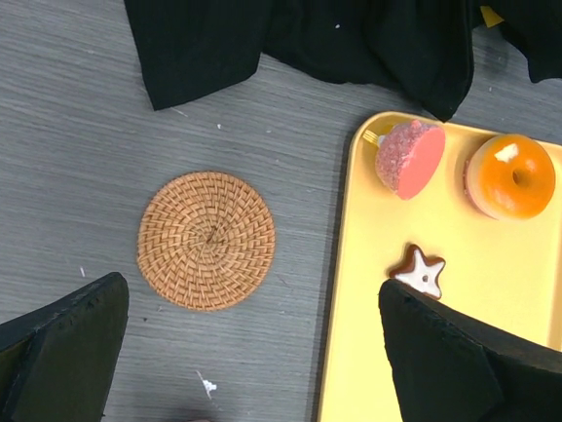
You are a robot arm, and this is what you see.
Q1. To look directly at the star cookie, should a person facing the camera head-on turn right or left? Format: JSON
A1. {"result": "left"}

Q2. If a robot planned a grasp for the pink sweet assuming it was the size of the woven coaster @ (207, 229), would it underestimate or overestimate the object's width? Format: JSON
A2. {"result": "overestimate"}

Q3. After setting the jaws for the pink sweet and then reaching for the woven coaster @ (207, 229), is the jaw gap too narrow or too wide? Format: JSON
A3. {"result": "too narrow"}

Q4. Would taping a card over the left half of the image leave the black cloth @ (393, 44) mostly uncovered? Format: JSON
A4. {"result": "yes"}

